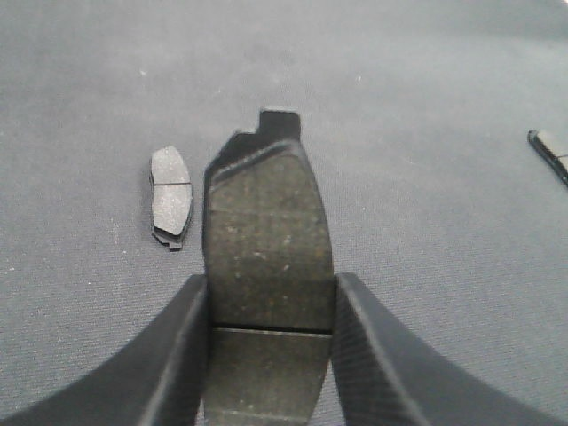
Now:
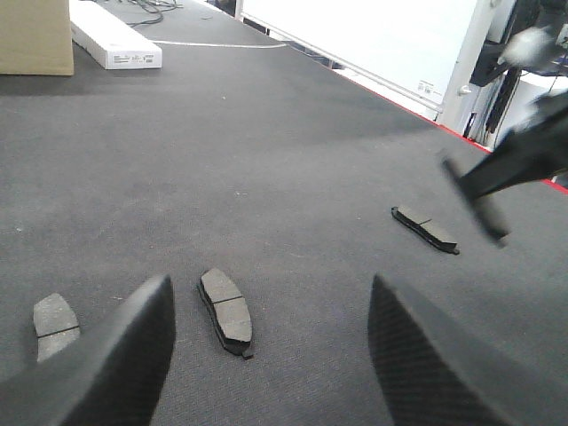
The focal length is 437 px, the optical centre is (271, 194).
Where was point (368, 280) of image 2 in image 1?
[481, 206]
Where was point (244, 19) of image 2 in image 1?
out of view
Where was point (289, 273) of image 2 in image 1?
[397, 179]
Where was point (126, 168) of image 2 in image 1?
[248, 26]
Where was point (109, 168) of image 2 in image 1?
[232, 22]
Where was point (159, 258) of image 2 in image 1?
hidden
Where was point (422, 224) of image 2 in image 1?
[560, 157]
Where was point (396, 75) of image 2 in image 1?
out of view
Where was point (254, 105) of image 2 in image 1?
out of view
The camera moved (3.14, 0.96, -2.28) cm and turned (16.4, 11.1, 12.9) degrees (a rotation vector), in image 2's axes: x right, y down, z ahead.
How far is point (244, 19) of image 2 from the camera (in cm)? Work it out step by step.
Same point in image 1: out of view, so can't triangulate
Estimated depth ≈ 190.4 cm
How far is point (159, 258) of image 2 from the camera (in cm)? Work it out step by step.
Same point in image 1: hidden, so can't triangulate
Estimated depth ≈ 49.2 cm
